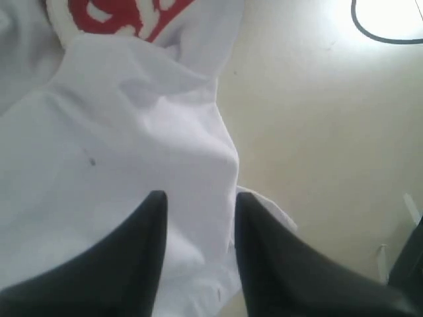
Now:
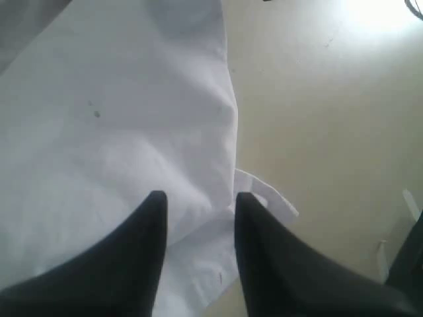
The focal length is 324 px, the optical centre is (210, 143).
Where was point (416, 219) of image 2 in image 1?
[416, 223]
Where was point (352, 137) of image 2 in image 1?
[352, 142]
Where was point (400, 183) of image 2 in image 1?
[400, 188]
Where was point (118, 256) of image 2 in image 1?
on the gripper
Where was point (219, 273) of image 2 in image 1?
[218, 289]
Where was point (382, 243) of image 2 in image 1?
[382, 249]
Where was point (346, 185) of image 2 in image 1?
[346, 191]
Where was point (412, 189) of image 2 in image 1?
[412, 192]
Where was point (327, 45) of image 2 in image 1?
[326, 49]
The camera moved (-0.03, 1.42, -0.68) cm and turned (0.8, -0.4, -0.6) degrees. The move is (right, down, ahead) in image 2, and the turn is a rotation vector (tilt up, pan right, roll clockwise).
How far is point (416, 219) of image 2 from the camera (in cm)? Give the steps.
In image 1: (416, 223)
Lens distortion: small
Corrected for the turn = (416, 223) rotated by (-0.8, 0.4, 0.6) degrees = (419, 230)
Disparity in y = 230 - 219 = 11 px
Pixels from centre = 230 - 143 = 87 px
Depth = (focal length * move down - pixels from centre * move ahead) / disparity = (324 * 1.42 - 87 * (-0.68)) / 11 = (460.08 - (-59.16)) / 11 = 519.24 / 11 = 47.2 cm
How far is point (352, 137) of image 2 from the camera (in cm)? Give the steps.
In image 1: (352, 142)
Lens distortion: small
Corrected for the turn = (352, 142) rotated by (-0.8, 0.4, 0.6) degrees = (355, 148)
Disparity in y = 148 - 137 = 11 px
Pixels from centre = 148 - 143 = 5 px
Depth = (focal length * move down - pixels from centre * move ahead) / disparity = (324 * 1.42 - 5 * (-0.68)) / 11 = (460.08 - (-3.4)) / 11 = 463.48 / 11 = 42.1 cm
